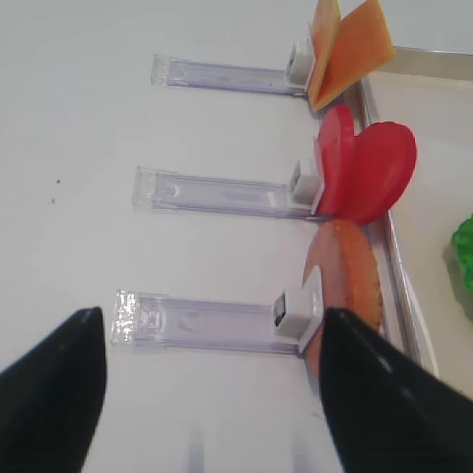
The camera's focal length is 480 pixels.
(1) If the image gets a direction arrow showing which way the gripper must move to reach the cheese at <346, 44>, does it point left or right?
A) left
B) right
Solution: B)
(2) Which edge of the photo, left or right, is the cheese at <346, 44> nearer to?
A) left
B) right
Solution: B)
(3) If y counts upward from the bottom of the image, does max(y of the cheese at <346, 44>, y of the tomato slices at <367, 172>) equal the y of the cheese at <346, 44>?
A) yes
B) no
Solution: A)
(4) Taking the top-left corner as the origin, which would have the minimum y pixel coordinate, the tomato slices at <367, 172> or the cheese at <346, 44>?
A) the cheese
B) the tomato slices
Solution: A)
